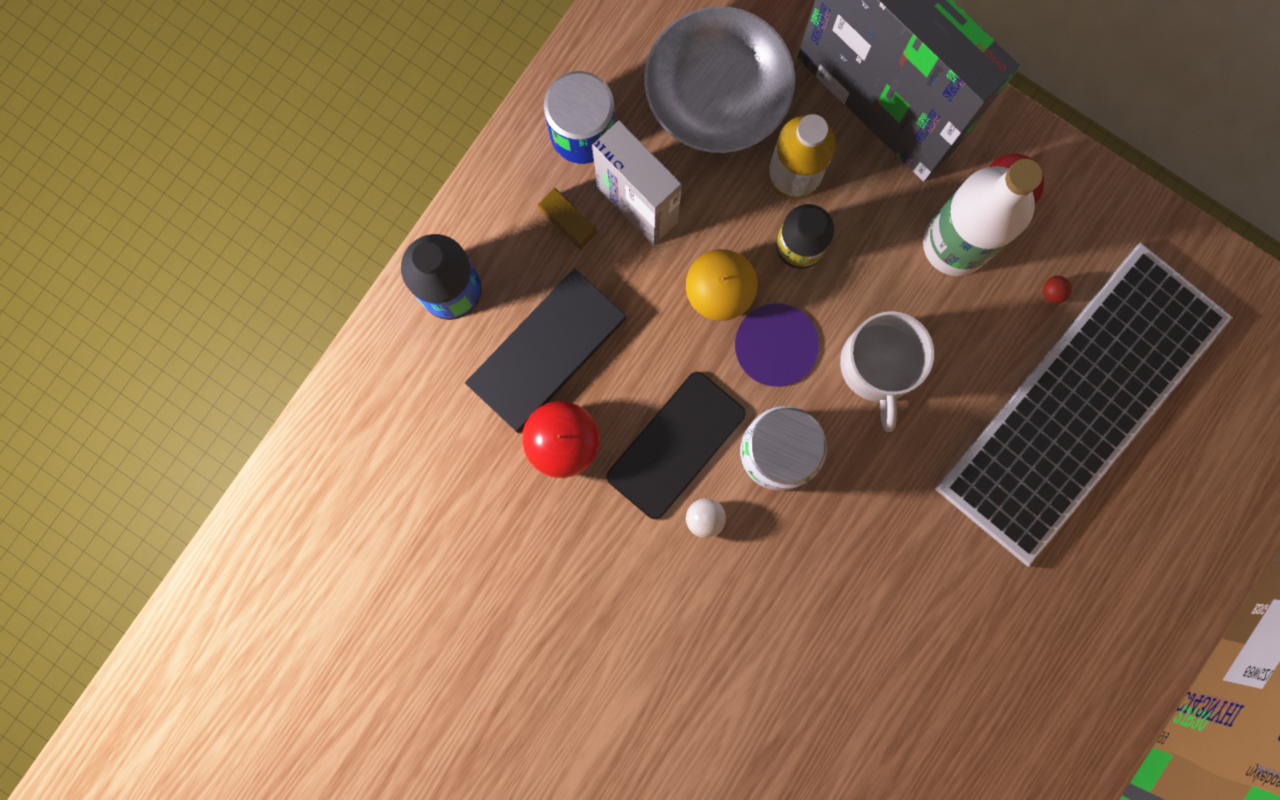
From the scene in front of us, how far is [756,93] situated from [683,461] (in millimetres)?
423

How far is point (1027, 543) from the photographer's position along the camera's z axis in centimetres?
161.7

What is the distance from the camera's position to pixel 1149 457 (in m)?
1.643

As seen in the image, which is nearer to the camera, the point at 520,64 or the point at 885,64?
the point at 885,64

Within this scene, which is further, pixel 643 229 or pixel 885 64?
pixel 643 229

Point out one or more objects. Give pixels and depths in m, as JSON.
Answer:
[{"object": "keyboard", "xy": [1083, 404], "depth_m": 1.635}, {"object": "bottle", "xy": [804, 236], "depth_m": 1.562}]

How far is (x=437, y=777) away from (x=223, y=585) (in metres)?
0.313

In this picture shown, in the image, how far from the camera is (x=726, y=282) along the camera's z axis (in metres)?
1.591

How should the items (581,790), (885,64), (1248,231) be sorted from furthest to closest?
(1248,231), (581,790), (885,64)

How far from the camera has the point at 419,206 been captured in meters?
2.305

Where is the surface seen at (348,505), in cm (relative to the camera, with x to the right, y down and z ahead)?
(-32.0, 11.6, 163.9)

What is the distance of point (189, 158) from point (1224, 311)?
1524 mm

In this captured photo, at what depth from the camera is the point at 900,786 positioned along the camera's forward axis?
1.608 metres

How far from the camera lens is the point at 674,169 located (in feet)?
5.502

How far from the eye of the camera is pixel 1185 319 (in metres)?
1.642

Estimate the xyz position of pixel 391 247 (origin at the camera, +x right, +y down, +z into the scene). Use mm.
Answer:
(-383, -235, 2299)

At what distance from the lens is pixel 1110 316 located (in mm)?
1645

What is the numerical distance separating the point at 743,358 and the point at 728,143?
0.239m
